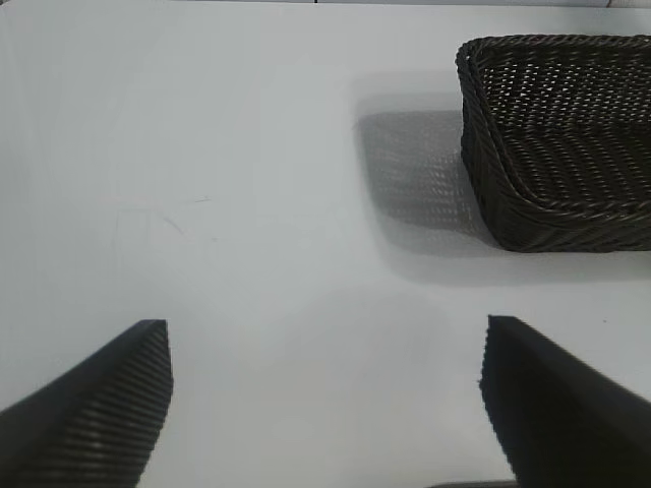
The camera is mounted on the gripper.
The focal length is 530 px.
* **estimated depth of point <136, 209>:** 44.0 cm
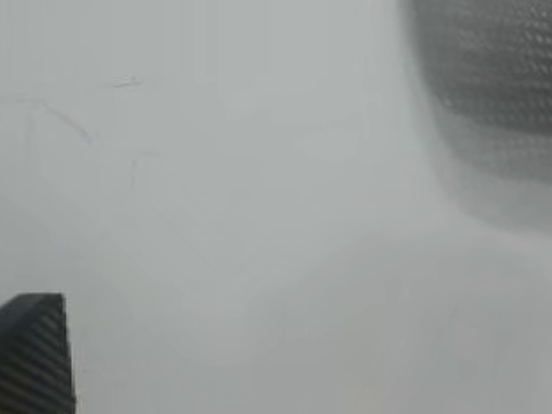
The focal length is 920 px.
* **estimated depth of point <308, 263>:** 39.7 cm
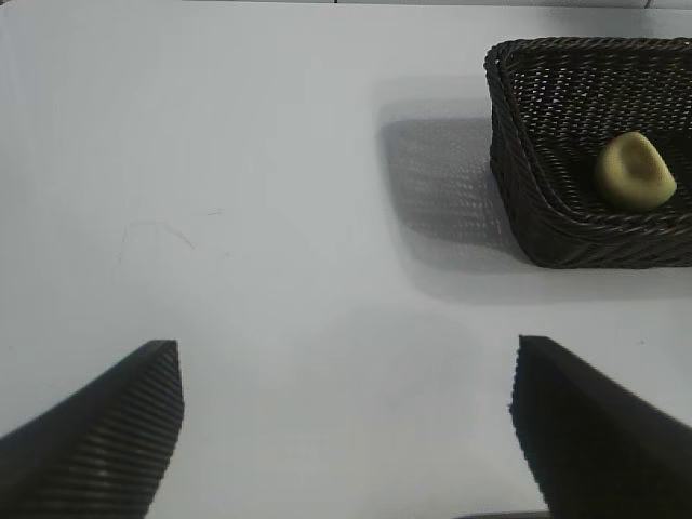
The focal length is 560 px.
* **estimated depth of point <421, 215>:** 46.3 cm
